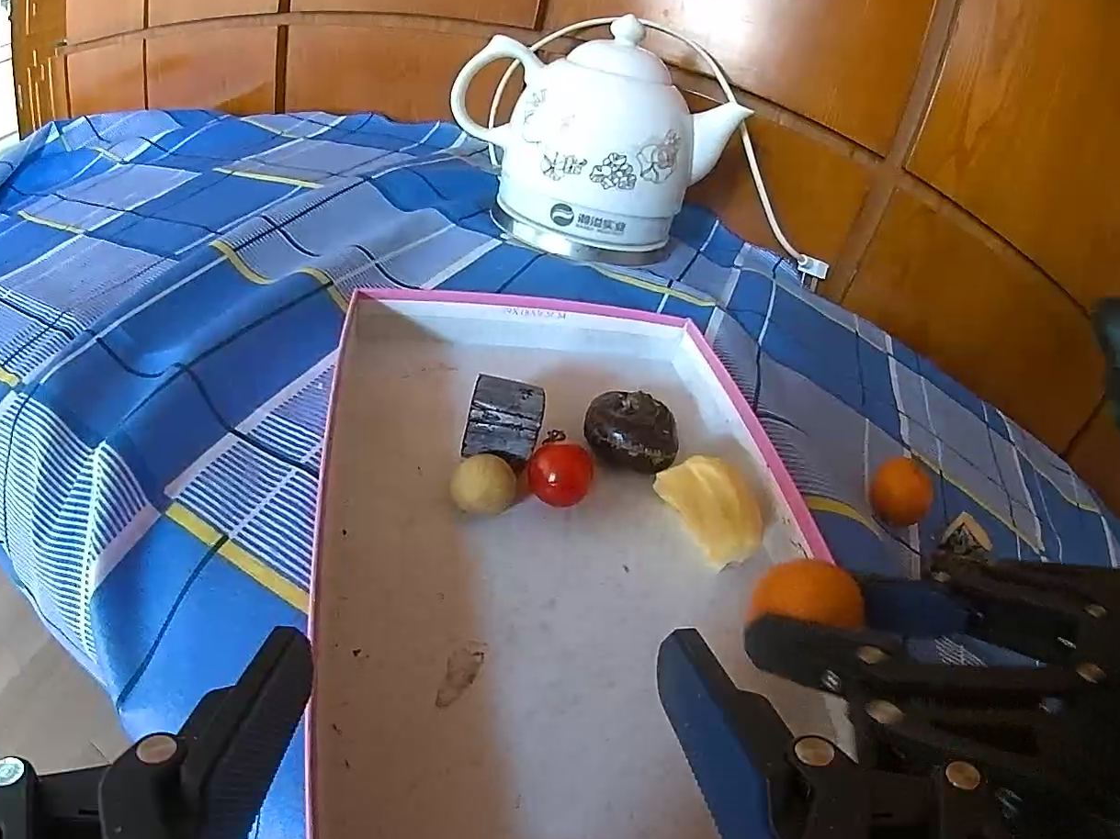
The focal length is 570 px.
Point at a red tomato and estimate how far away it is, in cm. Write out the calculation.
Position in the image: (561, 469)
Edge pixels: (549, 504), (569, 442)
Apparent span = √((569 - 549)² + (504 - 442)²) = 65 px
True span ≈ 2.5 cm
Distance from the camera = focal length · true span / apparent span = 570 · 2.5 / 65 = 21.9 cm
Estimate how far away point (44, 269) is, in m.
0.32
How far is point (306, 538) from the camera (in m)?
0.20
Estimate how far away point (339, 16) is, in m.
0.53
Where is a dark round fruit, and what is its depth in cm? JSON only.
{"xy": [627, 428], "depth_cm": 23.3}
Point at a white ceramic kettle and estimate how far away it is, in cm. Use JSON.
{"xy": [603, 146], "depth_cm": 33.8}
